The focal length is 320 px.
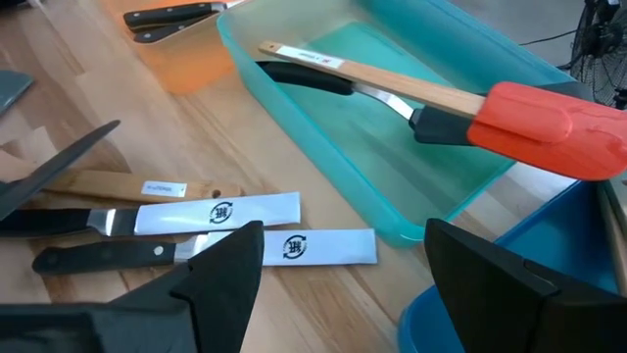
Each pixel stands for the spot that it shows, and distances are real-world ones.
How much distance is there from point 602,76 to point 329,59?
4.595ft

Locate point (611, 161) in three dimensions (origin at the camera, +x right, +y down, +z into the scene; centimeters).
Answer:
(16.5, -0.9, 17.7)

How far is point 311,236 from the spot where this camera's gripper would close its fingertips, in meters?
0.14

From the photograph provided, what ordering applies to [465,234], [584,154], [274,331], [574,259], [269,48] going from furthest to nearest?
[269,48] → [574,259] → [274,331] → [584,154] → [465,234]

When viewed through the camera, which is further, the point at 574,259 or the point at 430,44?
the point at 430,44

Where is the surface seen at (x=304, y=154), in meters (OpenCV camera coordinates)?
(-0.014, -0.020, 0.286)

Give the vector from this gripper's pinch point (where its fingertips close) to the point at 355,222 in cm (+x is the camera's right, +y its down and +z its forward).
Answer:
(1.8, 1.7, 14.6)

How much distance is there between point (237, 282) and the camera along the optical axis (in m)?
0.08

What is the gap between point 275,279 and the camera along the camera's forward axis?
0.23 metres

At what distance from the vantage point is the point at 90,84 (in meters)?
0.33

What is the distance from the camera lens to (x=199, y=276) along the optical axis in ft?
0.22

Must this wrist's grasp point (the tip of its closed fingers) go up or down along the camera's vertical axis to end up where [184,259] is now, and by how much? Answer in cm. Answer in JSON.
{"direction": "down", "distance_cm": 4.0}

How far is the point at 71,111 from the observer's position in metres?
0.31

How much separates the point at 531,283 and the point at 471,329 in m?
0.03

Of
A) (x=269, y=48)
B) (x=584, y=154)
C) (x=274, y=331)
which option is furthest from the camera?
(x=269, y=48)

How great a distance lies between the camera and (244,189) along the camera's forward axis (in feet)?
0.88

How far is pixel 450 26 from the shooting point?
0.31 metres

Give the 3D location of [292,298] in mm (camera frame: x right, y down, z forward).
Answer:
(-20, 86, 226)

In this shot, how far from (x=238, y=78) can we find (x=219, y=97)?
3.1 cm

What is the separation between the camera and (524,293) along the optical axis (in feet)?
0.20

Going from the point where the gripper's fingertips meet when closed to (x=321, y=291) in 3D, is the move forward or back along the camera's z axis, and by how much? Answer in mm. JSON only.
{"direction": "forward", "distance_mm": 119}

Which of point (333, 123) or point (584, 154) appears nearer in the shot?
point (584, 154)

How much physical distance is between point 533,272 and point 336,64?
23.9cm

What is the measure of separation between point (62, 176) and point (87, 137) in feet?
0.15

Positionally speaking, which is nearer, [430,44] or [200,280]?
[200,280]

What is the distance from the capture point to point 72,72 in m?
0.34

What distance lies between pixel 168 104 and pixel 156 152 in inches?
2.27
